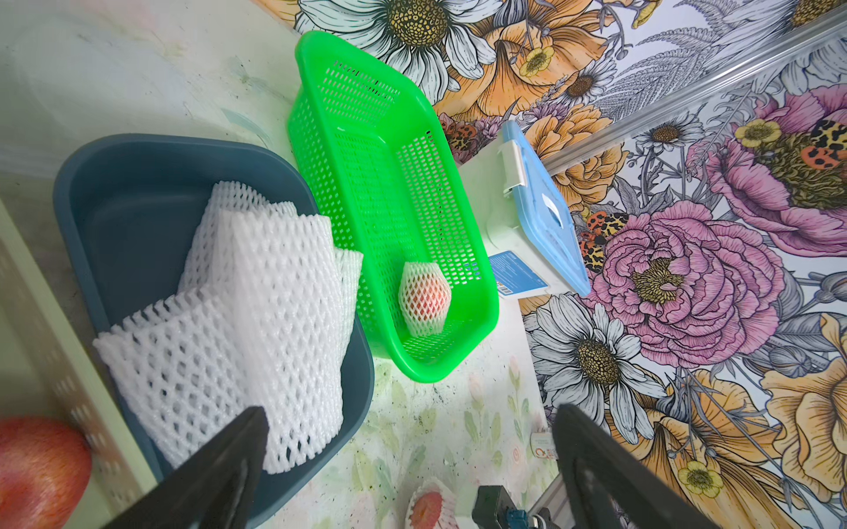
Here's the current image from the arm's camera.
- Which horizontal and vertical shift centers the end effector on the dark blue bin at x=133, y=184, in m? Digits only. Use signs: + is right and down.
= -0.208, -0.033
- The dark blue bin — how far ahead of the fingertips along the approach axis, in m? Digits only.
= 0.156
